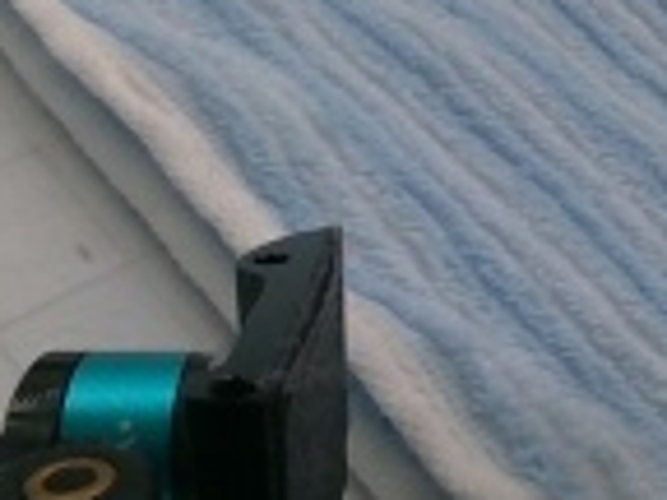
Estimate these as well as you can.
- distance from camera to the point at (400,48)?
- roughly 0.173 meters
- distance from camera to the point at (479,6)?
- roughly 0.186 meters
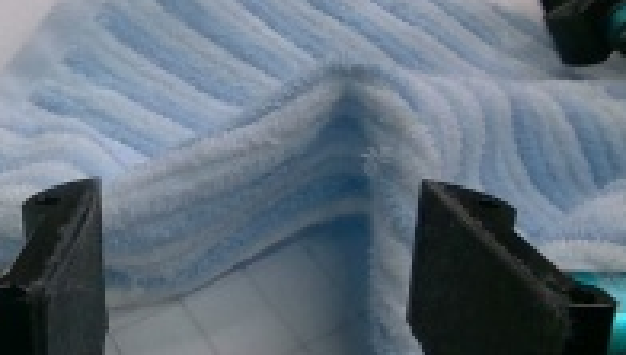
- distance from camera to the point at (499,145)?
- roughly 0.210 meters
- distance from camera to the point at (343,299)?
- roughly 0.181 meters
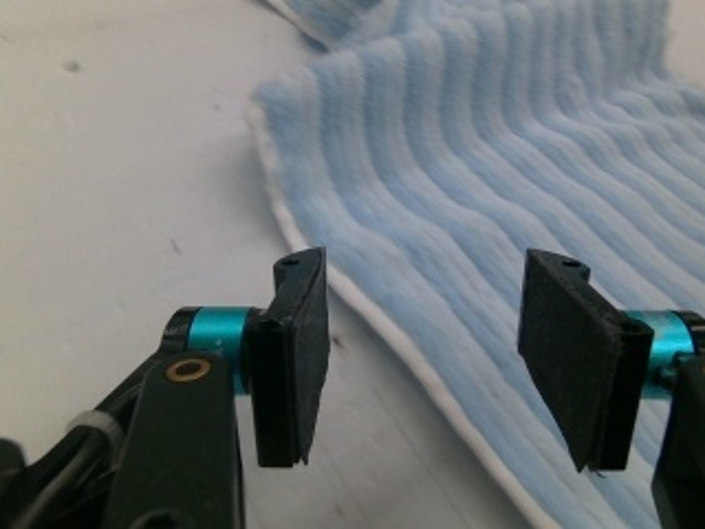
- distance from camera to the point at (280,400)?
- roughly 0.074 meters
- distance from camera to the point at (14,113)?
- roughly 0.174 meters
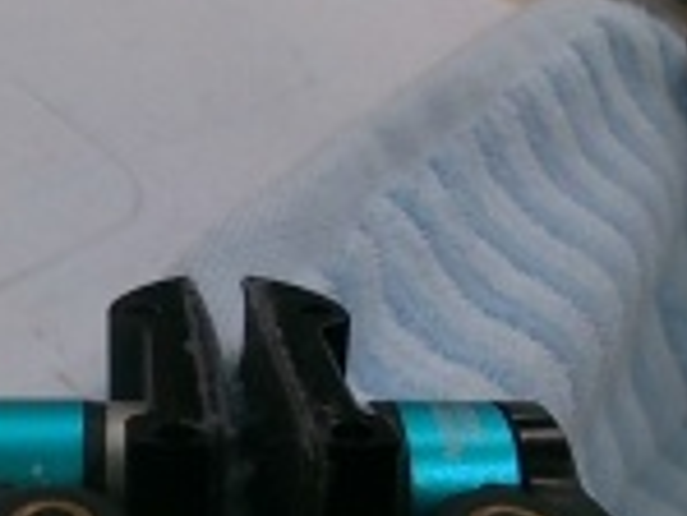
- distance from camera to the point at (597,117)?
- roughly 0.232 meters
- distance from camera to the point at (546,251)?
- roughly 0.204 meters
